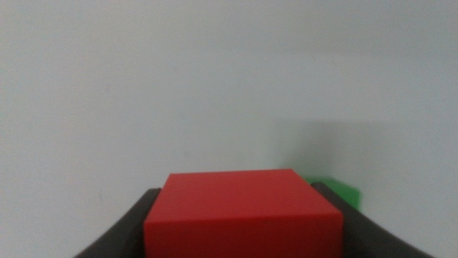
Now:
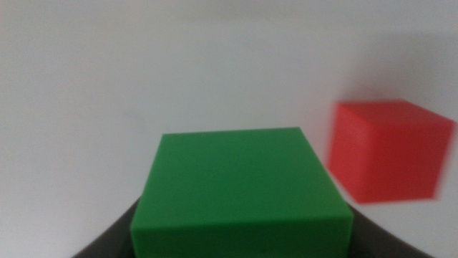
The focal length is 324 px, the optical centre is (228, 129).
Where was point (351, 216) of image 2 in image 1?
on the gripper
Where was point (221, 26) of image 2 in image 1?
[383, 192]
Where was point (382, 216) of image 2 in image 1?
out of view
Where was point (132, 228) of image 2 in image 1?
on the gripper
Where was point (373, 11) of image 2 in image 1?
out of view
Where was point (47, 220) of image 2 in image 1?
out of view
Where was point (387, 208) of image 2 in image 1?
out of view
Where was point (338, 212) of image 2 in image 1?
on the gripper
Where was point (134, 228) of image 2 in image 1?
on the gripper
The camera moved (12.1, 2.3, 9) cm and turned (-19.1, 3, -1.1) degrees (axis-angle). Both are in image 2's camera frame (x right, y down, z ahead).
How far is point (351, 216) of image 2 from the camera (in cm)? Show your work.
In image 1: it moves with the camera, so can't triangulate
Estimated depth ≈ 8.8 cm
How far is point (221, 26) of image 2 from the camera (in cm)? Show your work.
In image 1: (383, 192)
Lens distortion: small
With the camera's turn undone = (383, 192) rotated by (19.1, -3, 1.1) degrees = (361, 85)
Disparity in x = 361 - 221 = 140 px
Pixels from centre = 361 - 228 = 133 px
Depth = (focal length · move right - pixels from centre · move ahead) / disparity = (324 · 12.1 - 133 · 9) / 140 = (3920.4 - 1197) / 140 = 2723.4 / 140 = 19.5 cm
